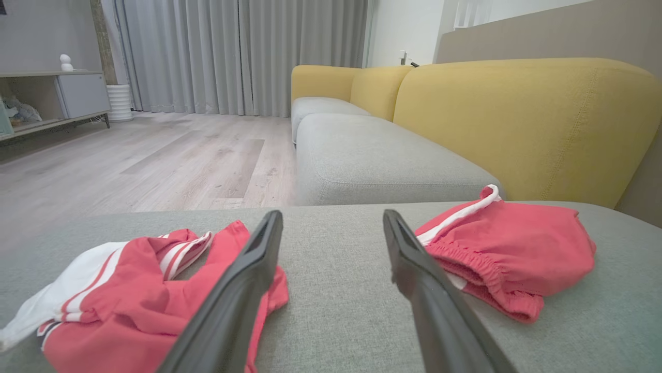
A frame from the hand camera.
Can you tell how far the spot at x=333, y=185 is from the camera?
Roughly 62.2 centimetres.
Give me the depth of the yellow backrest near x=516, y=119.
Roughly 72.2 centimetres.
What's farther from the viewpoint: the spot at x=184, y=114 or the spot at x=451, y=262?
The spot at x=184, y=114.
I need to know which of the shorts near x=516, y=248 and the spot at x=145, y=116 is farther from the camera.
The spot at x=145, y=116.
which of the spot at x=259, y=109 and the spot at x=586, y=74 does the camera see from farther away
The spot at x=259, y=109.
What distance is there between the yellow backrest near x=516, y=119 and the shorts near x=516, y=248?
Roughly 65.8 centimetres.
What's the camera's distance to the spot at x=216, y=165?
Roughly 158.1 centimetres.
Estimate the real-world distance between the spot at x=333, y=185 and the spot at x=586, y=74.
Roughly 65.9 centimetres.
